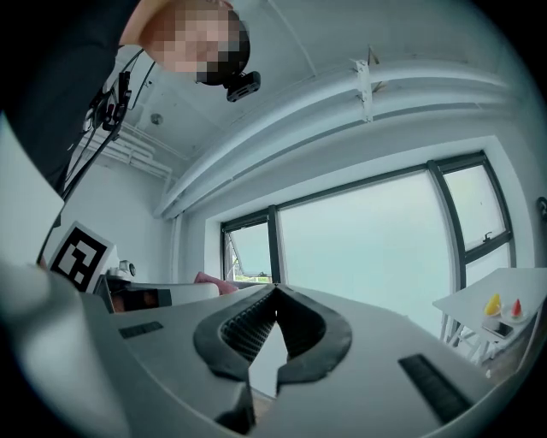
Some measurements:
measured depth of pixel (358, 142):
0.806 m
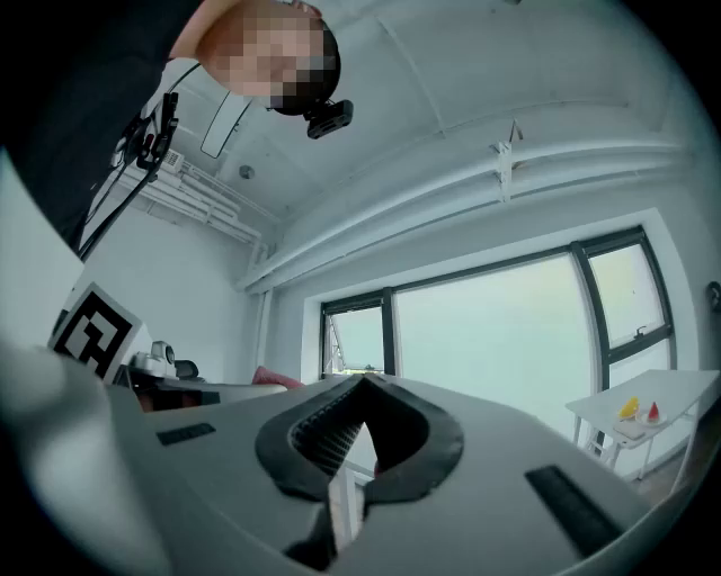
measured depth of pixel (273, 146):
1.538 m
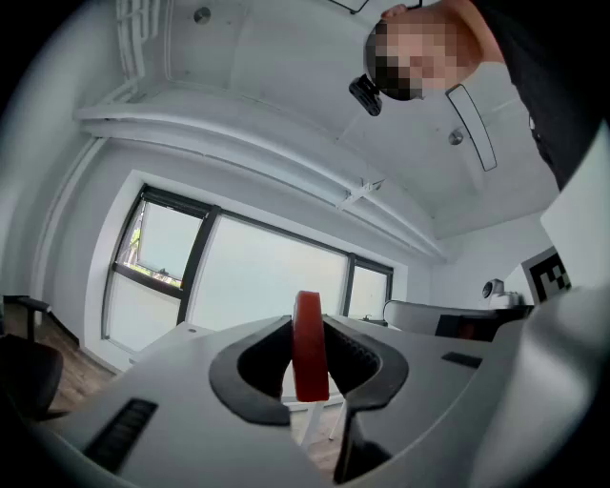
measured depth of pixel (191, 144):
0.753 m
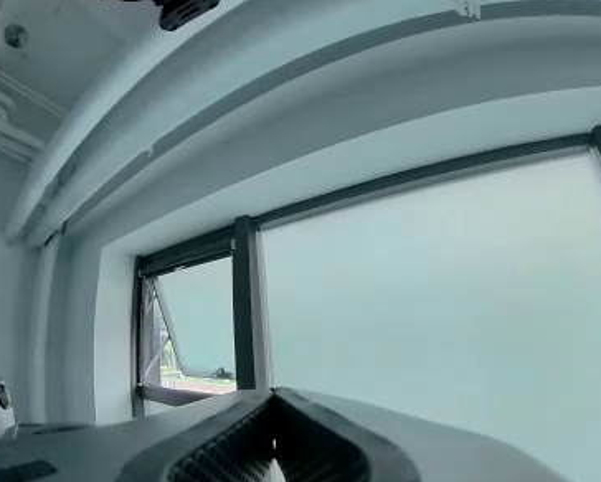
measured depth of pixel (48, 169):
0.812 m
